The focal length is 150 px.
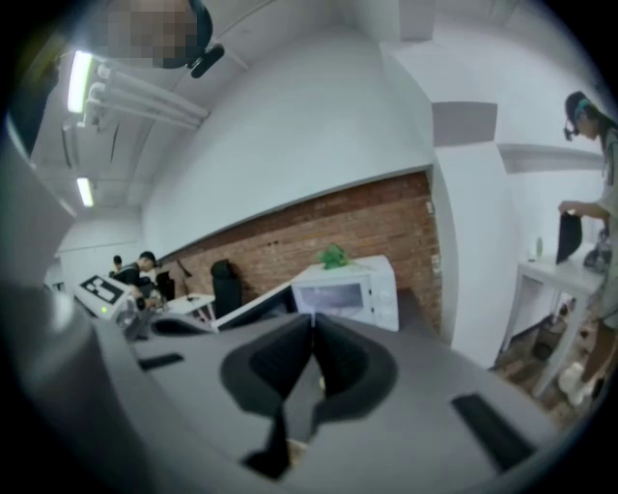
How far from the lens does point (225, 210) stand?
106.8 cm

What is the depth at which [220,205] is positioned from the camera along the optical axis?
108.7cm

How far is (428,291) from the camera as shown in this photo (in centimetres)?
72.5

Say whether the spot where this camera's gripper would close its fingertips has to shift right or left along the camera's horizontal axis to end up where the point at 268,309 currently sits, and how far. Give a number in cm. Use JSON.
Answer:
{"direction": "left", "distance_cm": 15.1}

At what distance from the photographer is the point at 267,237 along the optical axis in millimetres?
1094

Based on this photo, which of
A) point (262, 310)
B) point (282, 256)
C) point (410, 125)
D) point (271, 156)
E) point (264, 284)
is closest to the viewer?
point (262, 310)

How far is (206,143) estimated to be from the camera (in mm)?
1134

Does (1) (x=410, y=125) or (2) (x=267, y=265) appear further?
(2) (x=267, y=265)

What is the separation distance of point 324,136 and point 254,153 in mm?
521

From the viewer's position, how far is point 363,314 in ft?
1.944

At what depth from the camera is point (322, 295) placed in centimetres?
79.1

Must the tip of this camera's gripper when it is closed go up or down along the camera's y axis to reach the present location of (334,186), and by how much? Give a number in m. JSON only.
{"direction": "up", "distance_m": 0.353}

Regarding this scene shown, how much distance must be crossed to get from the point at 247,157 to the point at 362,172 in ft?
2.689

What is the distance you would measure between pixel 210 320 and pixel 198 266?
27.65 inches

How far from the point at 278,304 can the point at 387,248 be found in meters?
0.661

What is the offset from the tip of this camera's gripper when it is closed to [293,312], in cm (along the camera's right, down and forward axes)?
(-7.6, 24.9, 49.6)

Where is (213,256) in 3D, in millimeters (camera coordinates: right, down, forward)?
(-1065, 139, 1409)

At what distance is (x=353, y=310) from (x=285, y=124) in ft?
3.831

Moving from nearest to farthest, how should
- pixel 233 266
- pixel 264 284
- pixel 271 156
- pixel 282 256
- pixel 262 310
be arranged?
pixel 262 310, pixel 271 156, pixel 282 256, pixel 264 284, pixel 233 266

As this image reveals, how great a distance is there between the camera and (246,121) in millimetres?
912

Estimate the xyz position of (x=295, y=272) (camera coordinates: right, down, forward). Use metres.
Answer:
(-0.115, 0.212, 1.040)

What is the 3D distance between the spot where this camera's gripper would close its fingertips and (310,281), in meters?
0.498

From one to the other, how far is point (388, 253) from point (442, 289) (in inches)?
16.59

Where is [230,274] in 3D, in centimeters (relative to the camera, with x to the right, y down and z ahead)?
(-69.6, 26.6, 113.5)

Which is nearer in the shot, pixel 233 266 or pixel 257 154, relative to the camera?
pixel 257 154

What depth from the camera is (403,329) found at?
1.554ft

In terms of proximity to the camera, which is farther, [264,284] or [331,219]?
[264,284]
